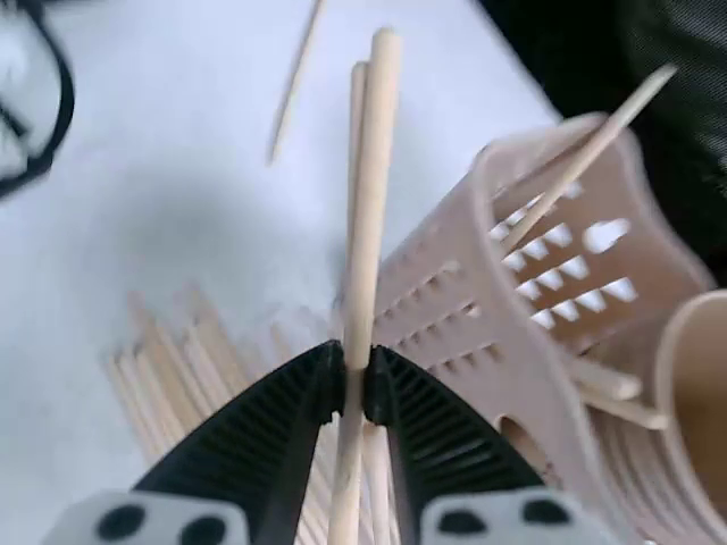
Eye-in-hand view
camera range to the basket at (437, 283) (meters): 0.20
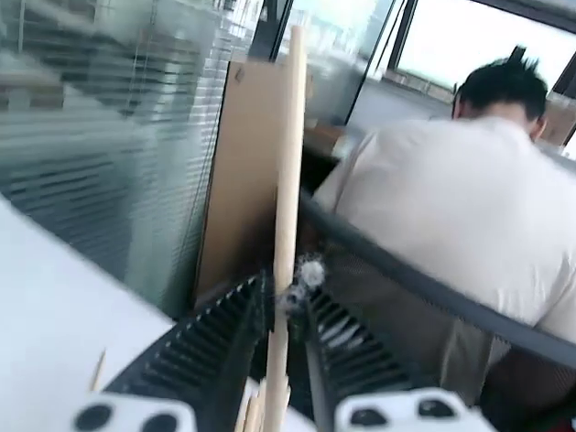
camera range to pixel (262, 69) (meters): 1.17
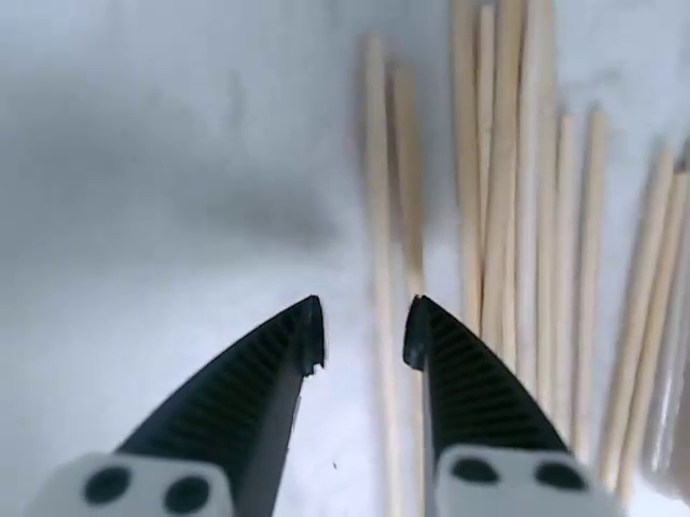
camera range to pixel (15, 467) (meters): 0.15
